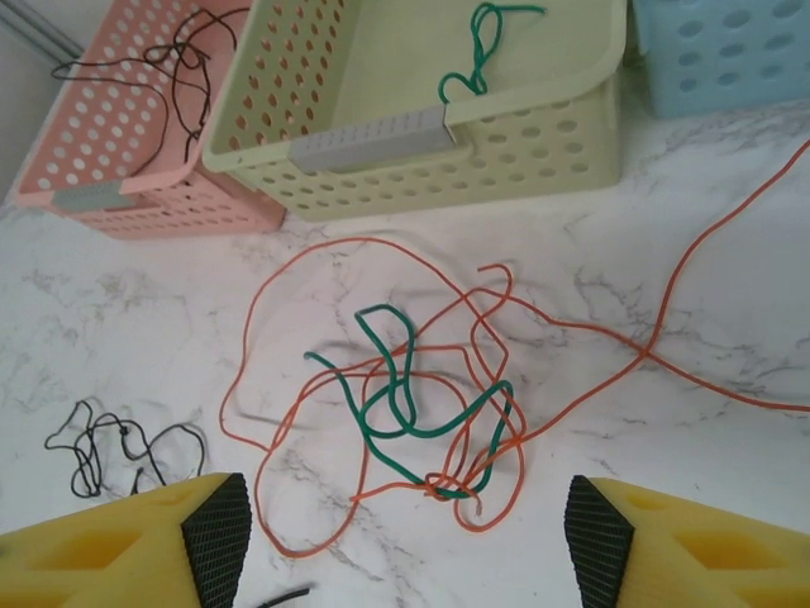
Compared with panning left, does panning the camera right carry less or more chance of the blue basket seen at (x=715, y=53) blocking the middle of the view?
more

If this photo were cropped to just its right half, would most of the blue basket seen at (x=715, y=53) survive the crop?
yes

